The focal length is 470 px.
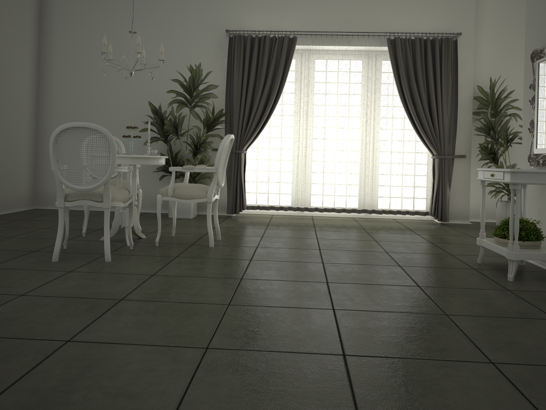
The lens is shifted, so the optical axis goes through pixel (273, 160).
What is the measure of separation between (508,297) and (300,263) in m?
1.50

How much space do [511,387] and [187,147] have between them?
5717mm

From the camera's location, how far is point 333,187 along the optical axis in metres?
6.80

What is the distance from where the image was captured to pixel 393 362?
1934mm

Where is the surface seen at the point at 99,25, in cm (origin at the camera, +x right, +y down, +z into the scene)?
(-258, -201, 702)

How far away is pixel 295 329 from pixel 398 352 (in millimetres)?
499

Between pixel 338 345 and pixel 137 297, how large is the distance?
1.25m

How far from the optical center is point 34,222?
5.58m

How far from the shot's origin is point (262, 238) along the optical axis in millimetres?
4932

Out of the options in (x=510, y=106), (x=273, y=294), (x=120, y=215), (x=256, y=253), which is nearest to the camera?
(x=273, y=294)

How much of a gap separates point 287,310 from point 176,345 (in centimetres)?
71

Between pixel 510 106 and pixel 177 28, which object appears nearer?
pixel 510 106

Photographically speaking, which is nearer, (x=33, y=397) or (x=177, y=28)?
(x=33, y=397)

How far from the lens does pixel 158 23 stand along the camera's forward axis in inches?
274

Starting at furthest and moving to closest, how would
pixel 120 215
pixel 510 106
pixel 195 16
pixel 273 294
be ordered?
1. pixel 195 16
2. pixel 510 106
3. pixel 120 215
4. pixel 273 294

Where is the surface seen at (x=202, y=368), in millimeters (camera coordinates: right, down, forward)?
(-273, 808, 1834)

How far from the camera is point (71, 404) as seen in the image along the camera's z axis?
1.54 meters

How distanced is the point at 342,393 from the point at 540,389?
75 cm

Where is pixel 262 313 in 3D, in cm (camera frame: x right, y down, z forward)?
(-6, 81, 252)

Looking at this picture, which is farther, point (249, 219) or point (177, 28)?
point (177, 28)

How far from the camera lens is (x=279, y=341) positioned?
213 centimetres

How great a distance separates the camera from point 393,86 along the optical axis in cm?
671

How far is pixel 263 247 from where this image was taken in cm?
442
